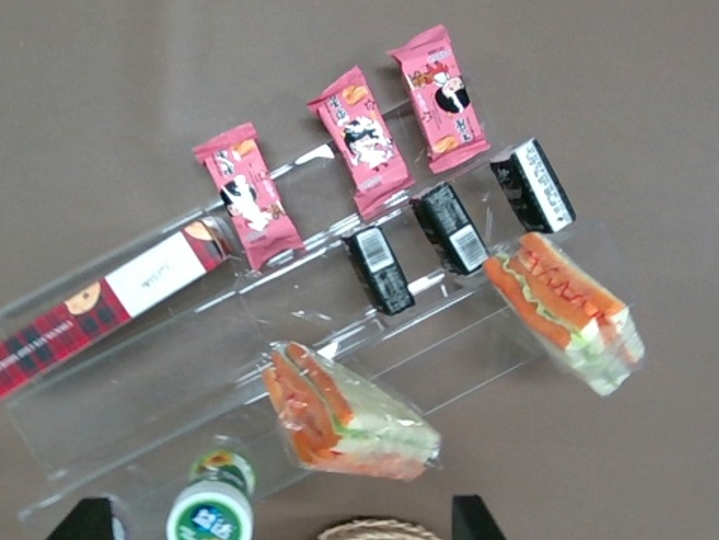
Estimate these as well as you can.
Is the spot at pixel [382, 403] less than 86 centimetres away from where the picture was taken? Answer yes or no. Yes
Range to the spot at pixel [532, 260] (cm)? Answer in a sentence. Relative to the camera, the spot at pixel [532, 260] sits at a depth of 42.7 centimetres.
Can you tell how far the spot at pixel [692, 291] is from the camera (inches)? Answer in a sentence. Looking through the camera, the spot at pixel [692, 291] is about 25.4 inches away.
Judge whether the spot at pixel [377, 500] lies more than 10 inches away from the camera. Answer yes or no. Yes
